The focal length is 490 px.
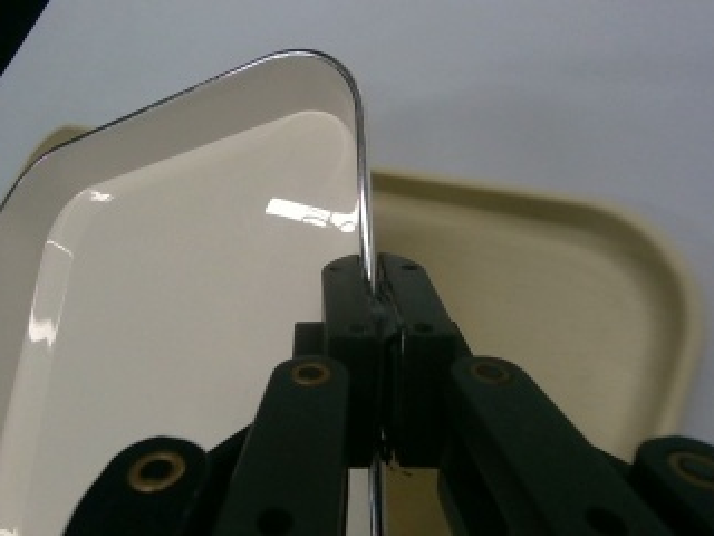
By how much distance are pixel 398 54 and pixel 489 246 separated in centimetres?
10.4

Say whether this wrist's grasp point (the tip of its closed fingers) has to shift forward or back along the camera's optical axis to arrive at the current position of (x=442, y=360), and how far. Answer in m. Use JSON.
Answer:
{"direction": "back", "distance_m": 0.037}

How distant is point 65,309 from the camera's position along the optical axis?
16.4cm

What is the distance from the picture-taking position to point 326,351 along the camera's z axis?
0.08 meters

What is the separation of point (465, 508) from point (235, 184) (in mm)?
112

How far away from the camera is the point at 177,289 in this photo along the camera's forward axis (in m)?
0.14

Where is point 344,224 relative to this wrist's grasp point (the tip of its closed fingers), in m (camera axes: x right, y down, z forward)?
(-0.005, -0.017, 0.005)

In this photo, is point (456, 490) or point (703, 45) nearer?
point (456, 490)

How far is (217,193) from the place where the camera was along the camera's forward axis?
0.499ft

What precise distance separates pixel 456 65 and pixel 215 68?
0.15m

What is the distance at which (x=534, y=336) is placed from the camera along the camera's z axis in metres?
0.14

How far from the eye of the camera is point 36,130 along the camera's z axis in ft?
1.18

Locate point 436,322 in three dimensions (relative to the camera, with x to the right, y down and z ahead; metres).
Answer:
(0.013, 0.009, 0.079)

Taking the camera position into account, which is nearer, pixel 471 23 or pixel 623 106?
pixel 623 106

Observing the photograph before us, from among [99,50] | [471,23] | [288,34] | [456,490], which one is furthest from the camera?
[99,50]

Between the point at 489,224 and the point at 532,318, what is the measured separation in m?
0.03

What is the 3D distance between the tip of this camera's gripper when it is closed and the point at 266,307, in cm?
2.6

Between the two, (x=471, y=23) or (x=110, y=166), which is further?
(x=471, y=23)

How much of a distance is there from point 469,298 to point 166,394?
0.303 ft

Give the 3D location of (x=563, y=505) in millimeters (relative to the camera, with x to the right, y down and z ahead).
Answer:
(20, 24, 49)

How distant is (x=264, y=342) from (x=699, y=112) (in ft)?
0.45

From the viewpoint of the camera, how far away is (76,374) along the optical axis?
15.1cm

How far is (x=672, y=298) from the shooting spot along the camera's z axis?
121 mm

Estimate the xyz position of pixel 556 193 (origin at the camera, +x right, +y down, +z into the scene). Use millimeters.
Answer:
(56, -21, 140)

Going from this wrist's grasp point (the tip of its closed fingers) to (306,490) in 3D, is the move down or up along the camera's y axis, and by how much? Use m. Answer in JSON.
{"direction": "down", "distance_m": 0.017}

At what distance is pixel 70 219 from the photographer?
0.18 metres

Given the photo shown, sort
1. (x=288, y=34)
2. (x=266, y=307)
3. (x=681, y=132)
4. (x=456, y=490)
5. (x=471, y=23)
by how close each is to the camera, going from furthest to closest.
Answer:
(x=288, y=34) > (x=471, y=23) > (x=681, y=132) > (x=266, y=307) > (x=456, y=490)
